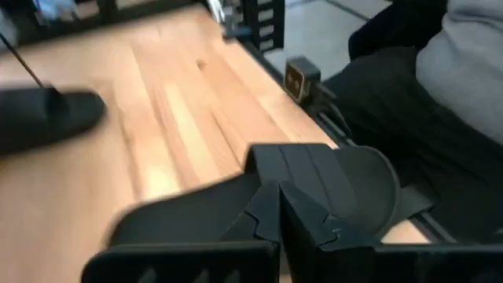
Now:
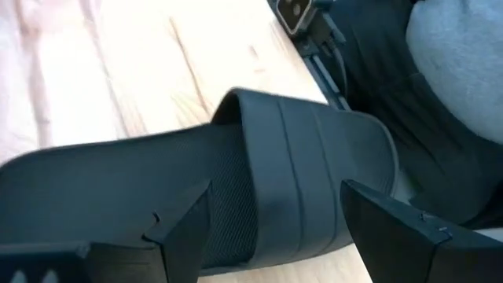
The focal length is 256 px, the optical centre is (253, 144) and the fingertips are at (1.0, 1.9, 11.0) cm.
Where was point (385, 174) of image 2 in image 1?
[386, 188]
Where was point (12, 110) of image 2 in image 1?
[122, 188]
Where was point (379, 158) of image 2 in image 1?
[378, 176]
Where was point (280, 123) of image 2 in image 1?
[283, 160]
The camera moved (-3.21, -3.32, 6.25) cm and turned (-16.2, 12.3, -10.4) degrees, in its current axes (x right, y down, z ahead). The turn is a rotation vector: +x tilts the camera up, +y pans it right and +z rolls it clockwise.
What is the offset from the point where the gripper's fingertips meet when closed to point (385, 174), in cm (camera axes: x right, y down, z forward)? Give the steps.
In image 1: (386, 188)
Lens distortion: small
With the camera's turn undone = (386, 188) rotated by (16.2, -12.3, 10.4) degrees = (318, 131)
Disparity in x = 318 - 385 = -67 px
Pixels from centre = 318 - 253 = 65 px
Depth = (focal length * move right - pixels from centre * move ahead) / disparity = (256 * (-3.21) - 65 * 6.25) / (-67) = (-821.76 - 406.25) / (-67) = -1228.01 / (-67) = 18.3 cm
Right of the camera = (x - centre x) * depth / focal length = (385 - 253) * 18.3 / 256 = 9.4 cm
Down from the camera = (y - centre y) * depth / focal length = (174 - 144) * 18.3 / 256 = 2.1 cm
Offset = (right, down, depth) - fingertips = (9.4, 2.1, 18.3) - (1.0, 1.9, 11.0) = (8.4, 0.2, 7.3) cm
Between the fingers? no
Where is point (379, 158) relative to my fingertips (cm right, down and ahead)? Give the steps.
In image 1: (378, 176)
Lens distortion: small
With the camera's turn undone = (378, 176) rotated by (16.2, -12.3, 10.4) degrees = (314, 119)
Disparity in x = 314 - 379 = -65 px
Pixels from centre = 314 - 253 = 61 px
Depth = (focal length * move right - pixels from centre * move ahead) / disparity = (256 * (-3.21) - 61 * 6.25) / (-65) = (-821.76 - 381.25) / (-65) = -1203.01 / (-65) = 18.5 cm
Right of the camera = (x - centre x) * depth / focal length = (379 - 253) * 18.5 / 256 = 9.1 cm
Down from the camera = (y - centre y) * depth / focal length = (158 - 144) * 18.5 / 256 = 1.0 cm
Offset = (right, down, depth) - fingertips = (9.1, 1.0, 18.5) - (1.0, 1.9, 11.0) = (8.1, -0.9, 7.5) cm
Between the fingers? no
